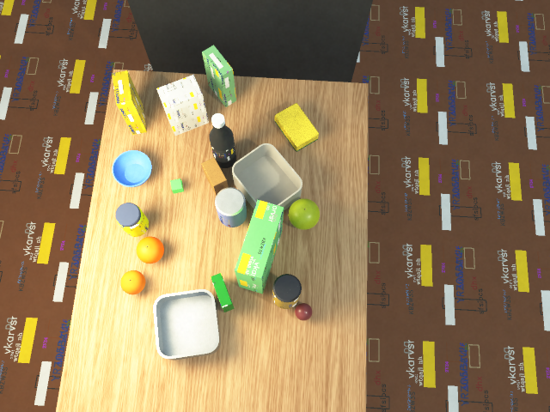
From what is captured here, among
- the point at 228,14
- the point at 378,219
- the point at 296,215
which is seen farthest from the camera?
the point at 378,219

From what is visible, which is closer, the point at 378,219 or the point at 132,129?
the point at 132,129

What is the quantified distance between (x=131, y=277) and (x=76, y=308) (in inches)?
6.51

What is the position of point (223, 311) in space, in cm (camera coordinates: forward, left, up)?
(137.3, 12.4, -25.6)

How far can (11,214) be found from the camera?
7.200 ft

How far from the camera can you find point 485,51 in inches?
96.13

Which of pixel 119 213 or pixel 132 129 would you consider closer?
pixel 119 213

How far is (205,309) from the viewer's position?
1399 millimetres

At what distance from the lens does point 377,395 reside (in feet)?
6.563

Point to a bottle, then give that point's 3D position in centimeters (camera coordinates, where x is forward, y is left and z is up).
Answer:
[222, 142], at (137.6, 12.9, 15.4)

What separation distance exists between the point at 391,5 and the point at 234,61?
0.894m

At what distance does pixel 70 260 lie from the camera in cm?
214.0

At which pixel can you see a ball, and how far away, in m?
[303,312], 1.360 m

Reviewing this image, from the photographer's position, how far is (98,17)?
8.126 feet

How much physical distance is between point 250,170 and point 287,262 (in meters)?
0.268

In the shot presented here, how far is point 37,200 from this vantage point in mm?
2213

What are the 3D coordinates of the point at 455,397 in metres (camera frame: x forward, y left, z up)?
(2.000, -0.637, -0.679)

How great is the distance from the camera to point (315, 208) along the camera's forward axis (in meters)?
1.420

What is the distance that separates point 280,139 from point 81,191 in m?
1.040
